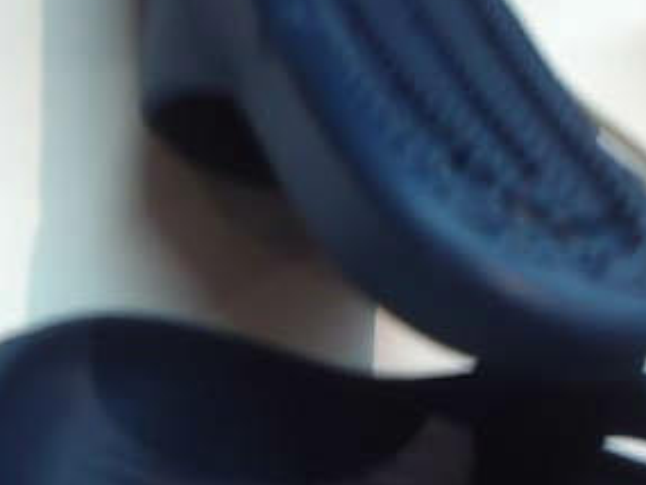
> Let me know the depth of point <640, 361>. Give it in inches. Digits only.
7.7
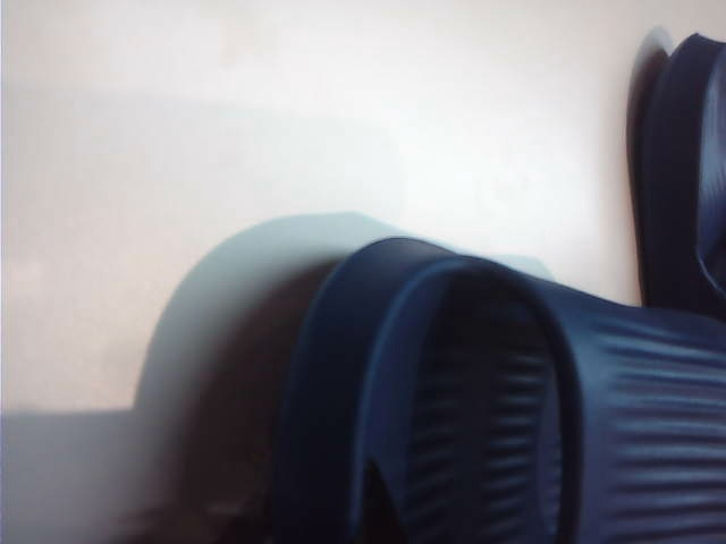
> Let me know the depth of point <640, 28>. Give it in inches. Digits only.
9.6
